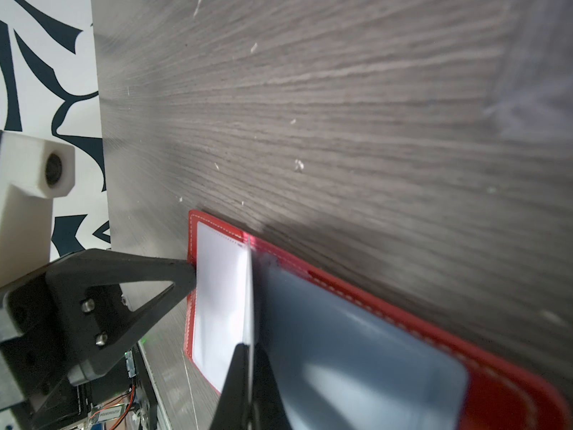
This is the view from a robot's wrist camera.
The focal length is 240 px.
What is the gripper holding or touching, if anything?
The gripper's fingers appear to be touching the red stitched holder and a thin white flap in it.
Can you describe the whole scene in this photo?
A close-up view looks across a grey wood-grain surface, with a red stitched holder that has white and bluish-grey areas inside it. Black gripper fingers reach in from the lower left, next to a white piece of hardware. A black-and-white patterned surface is at the upper left, and some wires and electronics show at the bottom left.
What's the depth of the surface at 446,345 in this frame?
6.3cm
Is the gap between the camera and the surface at 231,147 smaller than 28cm? (Y/N)
Y
Depth estimate for the point at 249,294, please.
10.8cm
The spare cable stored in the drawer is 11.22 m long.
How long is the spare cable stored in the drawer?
The spare cable is 11.22 m long.
Taking the surface at 341,147 as the reference, how far behind it is the surface at 192,306 in depth?
8.2cm
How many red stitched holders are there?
There is one red stitched holder.
